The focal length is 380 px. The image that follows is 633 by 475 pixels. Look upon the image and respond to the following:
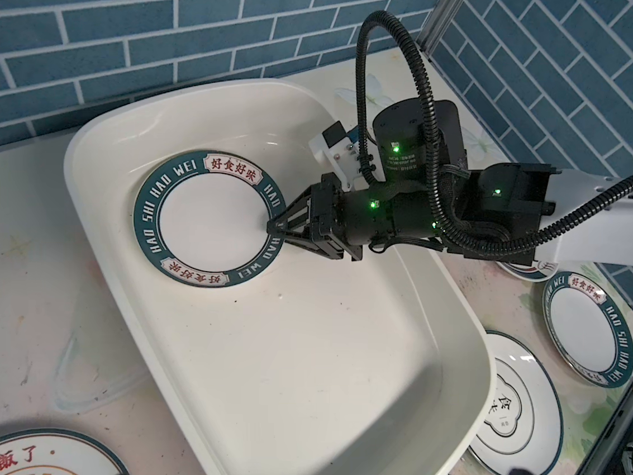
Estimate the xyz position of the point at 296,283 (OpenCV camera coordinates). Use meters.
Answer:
(-0.026, 0.056, 0.473)

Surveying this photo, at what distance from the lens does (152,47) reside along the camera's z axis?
49.1 centimetres

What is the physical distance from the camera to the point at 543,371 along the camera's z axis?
0.530 m

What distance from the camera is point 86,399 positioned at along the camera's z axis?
35.5 centimetres

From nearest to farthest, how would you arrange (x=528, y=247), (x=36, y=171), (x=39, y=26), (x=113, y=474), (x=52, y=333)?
1. (x=528, y=247)
2. (x=113, y=474)
3. (x=52, y=333)
4. (x=39, y=26)
5. (x=36, y=171)

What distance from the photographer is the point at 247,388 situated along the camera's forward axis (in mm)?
395

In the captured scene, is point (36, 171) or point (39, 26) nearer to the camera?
point (39, 26)

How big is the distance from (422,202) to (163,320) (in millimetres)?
290

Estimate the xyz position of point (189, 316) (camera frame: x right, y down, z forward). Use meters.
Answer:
(-0.141, 0.083, 0.411)

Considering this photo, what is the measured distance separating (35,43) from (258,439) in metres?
0.448

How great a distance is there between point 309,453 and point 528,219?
0.981 feet

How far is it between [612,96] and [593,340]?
0.387 meters

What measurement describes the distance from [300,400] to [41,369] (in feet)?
0.849

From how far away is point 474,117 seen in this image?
78.5cm

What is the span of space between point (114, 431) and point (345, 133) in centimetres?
37.3

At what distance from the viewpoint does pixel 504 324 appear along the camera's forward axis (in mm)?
565

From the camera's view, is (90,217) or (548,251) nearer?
(548,251)

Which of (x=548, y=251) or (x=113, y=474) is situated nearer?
(x=548, y=251)

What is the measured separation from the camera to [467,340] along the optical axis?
1.425 feet

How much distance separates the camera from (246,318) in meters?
0.431

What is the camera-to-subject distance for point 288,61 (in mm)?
664

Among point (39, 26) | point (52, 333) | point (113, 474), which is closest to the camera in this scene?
point (113, 474)

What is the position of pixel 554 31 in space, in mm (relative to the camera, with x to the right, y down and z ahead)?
(421, -338, 696)
